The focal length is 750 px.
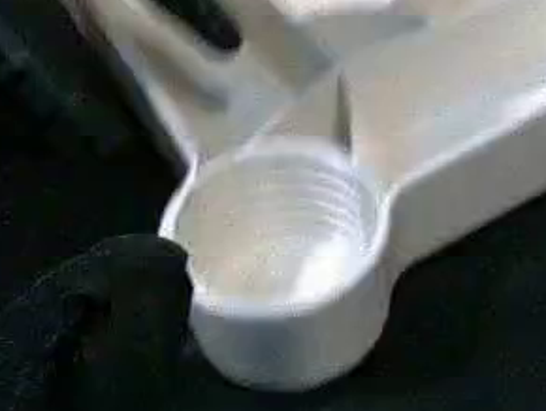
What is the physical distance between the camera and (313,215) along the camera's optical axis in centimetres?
20.1

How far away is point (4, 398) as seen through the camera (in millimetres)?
67

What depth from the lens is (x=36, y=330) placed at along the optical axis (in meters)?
0.074

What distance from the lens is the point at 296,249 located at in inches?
7.93

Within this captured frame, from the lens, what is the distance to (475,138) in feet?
0.696

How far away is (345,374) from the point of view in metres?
0.203

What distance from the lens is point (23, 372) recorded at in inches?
2.73

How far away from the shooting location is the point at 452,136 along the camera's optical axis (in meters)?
0.213

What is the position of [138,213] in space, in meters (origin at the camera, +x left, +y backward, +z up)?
(0.045, -0.261, -0.003)

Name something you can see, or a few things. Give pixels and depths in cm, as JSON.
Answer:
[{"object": "socket", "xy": [277, 238], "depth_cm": 20.3}]
